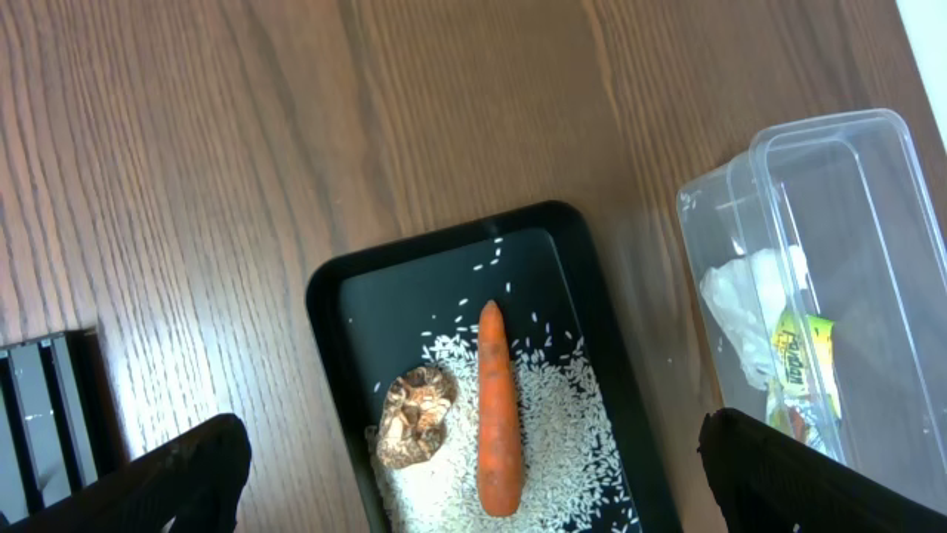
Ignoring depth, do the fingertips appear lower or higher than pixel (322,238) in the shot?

The fingertips are lower in the shot.

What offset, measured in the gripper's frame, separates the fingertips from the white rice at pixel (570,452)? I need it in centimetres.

To get to the white rice at pixel (570,452): 6.7 cm right, 19.5 cm down and 17.6 cm forward.

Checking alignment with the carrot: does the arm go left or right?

Looks like right.

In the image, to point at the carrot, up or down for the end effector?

Looks like down.

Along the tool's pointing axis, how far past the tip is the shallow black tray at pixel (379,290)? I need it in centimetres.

21.2 cm or so.

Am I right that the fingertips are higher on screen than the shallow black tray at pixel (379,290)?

No.

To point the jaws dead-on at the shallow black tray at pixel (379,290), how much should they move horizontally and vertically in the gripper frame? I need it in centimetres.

In the tool frame, pointing the fingers straight at the shallow black tray at pixel (379,290) calls for a shift of 6.5 cm left and 8.4 cm down.

